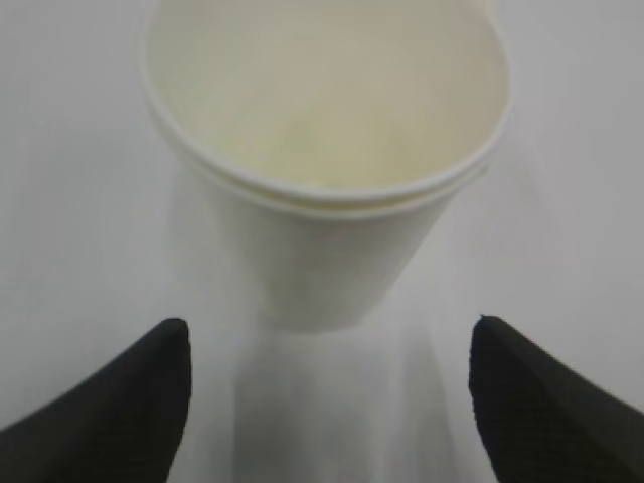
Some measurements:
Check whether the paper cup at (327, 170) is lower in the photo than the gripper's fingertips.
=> no
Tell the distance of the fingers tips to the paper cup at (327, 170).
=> 7 cm
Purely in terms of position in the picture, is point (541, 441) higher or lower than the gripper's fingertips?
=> lower
